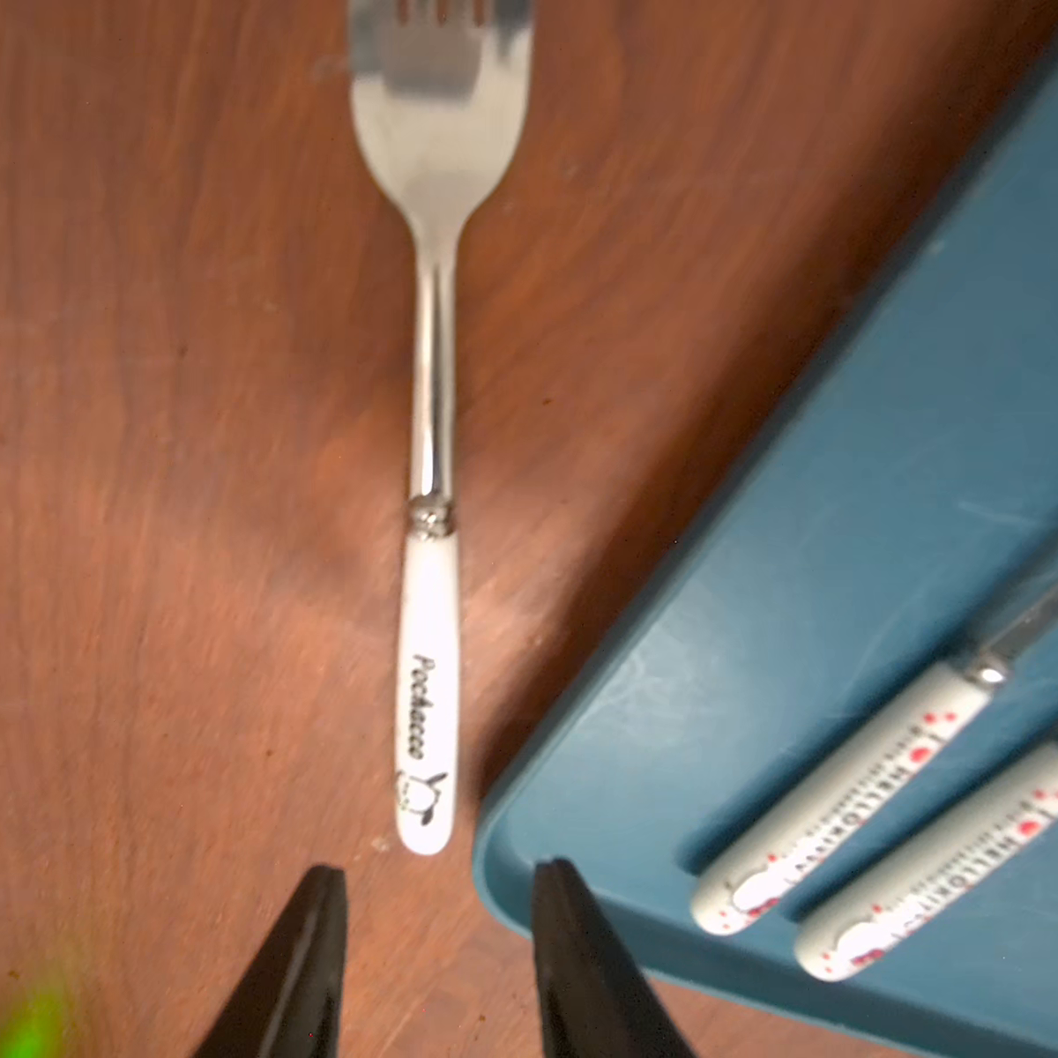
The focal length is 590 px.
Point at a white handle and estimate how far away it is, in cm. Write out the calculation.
Position in the image: (883, 755)
Endpoints: (699, 925), (982, 665)
Span in the image = √((982 - 699)² + (925 - 665)²) = 384 px
Actual span ≈ 8.2 cm
Distance from the camera = focal length × actual span / span in the image = 590 × 8.2 / 384 = 12.6 cm
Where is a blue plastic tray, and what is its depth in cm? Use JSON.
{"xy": [972, 413], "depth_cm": 9.7}
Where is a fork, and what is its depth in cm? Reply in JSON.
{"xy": [436, 56], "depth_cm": 7.6}
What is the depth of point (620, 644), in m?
0.108
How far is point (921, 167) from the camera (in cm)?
8.2
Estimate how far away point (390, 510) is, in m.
0.107
